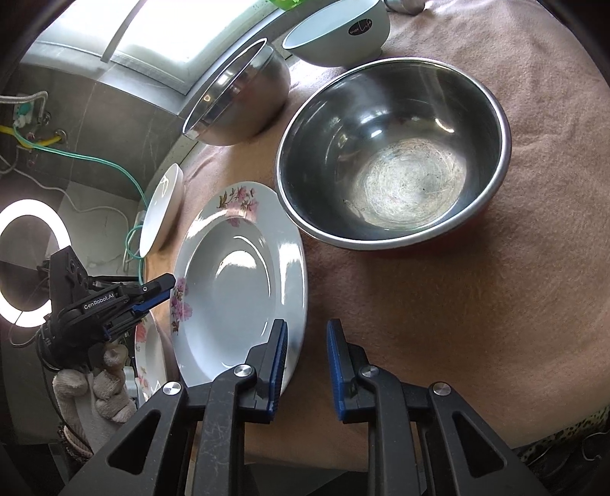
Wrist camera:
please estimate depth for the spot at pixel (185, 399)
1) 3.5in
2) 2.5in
2) 2.5in
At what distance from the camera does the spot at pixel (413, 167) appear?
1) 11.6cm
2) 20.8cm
1) 11.6cm
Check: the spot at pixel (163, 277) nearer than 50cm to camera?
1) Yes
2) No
1) Yes
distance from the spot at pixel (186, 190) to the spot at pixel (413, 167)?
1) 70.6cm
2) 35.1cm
2) 35.1cm
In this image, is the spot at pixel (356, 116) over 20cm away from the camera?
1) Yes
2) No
2) No
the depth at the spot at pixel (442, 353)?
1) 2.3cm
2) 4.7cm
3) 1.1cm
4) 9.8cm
4) 9.8cm
